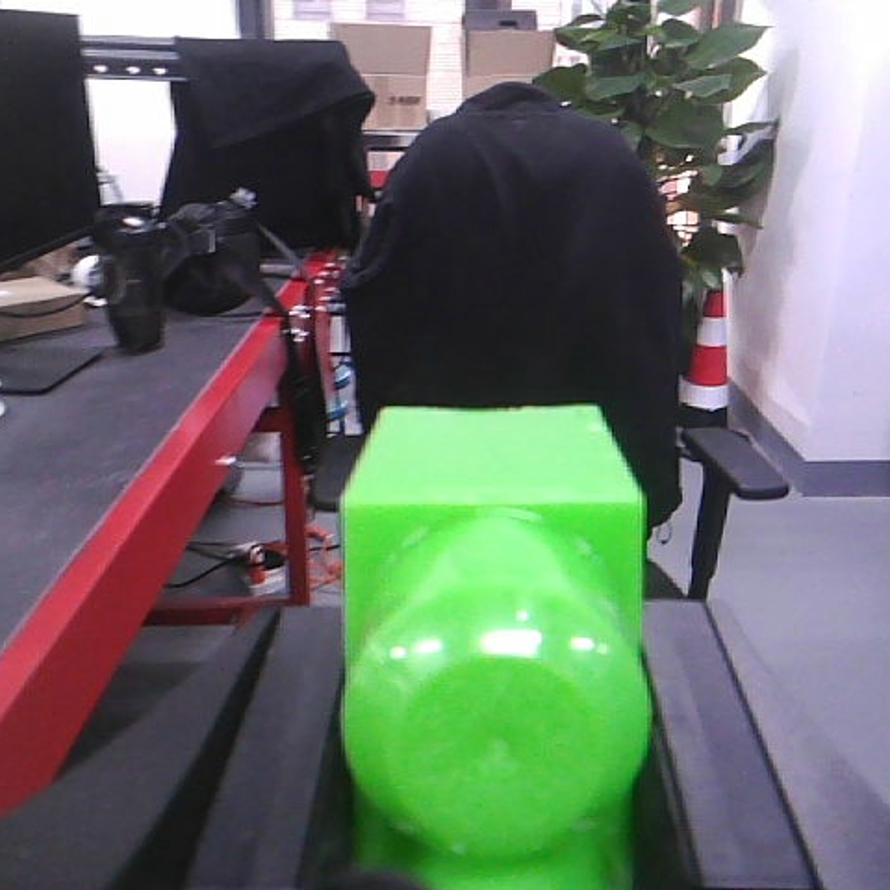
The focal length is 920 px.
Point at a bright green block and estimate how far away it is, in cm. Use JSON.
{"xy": [499, 699], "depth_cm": 8.0}
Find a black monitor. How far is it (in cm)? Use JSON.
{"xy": [0, 167], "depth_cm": 114.3}
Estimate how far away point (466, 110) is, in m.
1.430
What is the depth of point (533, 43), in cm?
262.7
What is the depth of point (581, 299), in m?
1.441
